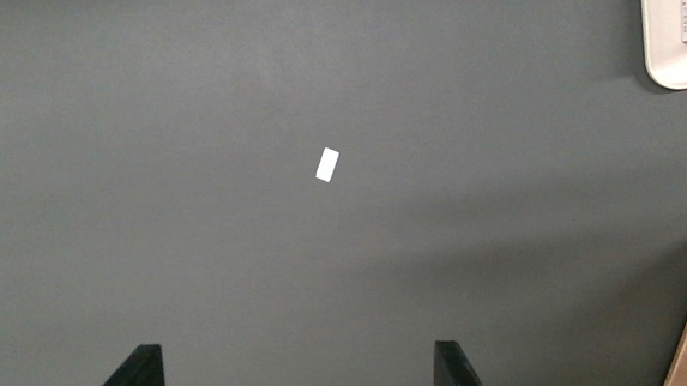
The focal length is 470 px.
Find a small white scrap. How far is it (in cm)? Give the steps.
Position in the image: (329, 163)
Opposite edges: (322, 180), (332, 150)
Span in pixels = √((332 - 322)² + (180 - 150)²) = 32 px
Actual span ≈ 3.7 cm
Depth = focal length × actual span / span in pixels = 470 × 3.7 / 32 = 54.3 cm
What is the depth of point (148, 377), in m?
0.137
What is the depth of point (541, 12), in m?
0.491
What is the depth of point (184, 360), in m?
0.625
